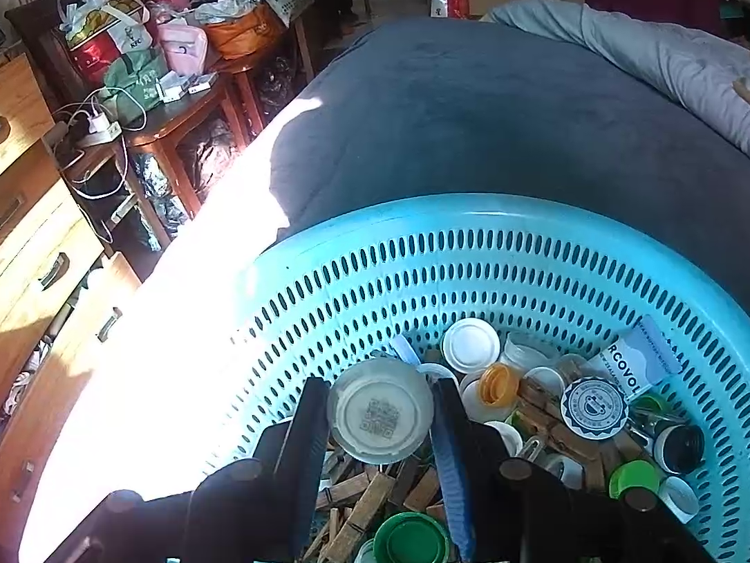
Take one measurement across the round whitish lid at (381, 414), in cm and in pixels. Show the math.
Real size ≈ 2.9 cm
Endpoints: (381, 356), (381, 465)
Size in the image = 465 - 356 = 109 px
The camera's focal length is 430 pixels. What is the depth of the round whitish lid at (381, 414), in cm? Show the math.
Distance from the camera = focal length · real size / size in the image = 430 · 2.9 / 109 = 11.4 cm
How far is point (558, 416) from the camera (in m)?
0.227
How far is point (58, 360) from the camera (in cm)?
75.1
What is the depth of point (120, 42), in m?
0.921
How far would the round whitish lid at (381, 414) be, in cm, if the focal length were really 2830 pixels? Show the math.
Distance from the camera = focal length · real size / size in the image = 2830 · 2.9 / 109 = 75.3 cm
